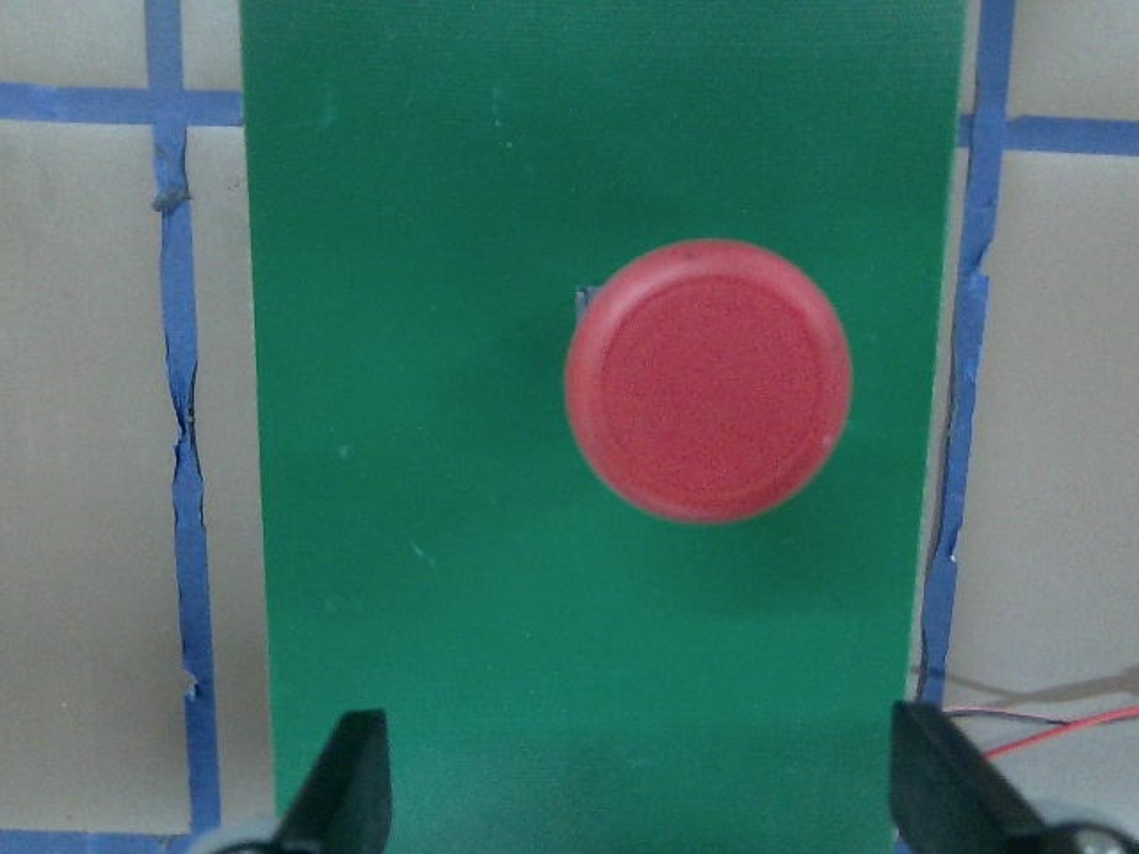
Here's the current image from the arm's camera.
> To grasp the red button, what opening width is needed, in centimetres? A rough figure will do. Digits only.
5
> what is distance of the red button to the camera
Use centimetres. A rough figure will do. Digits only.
15
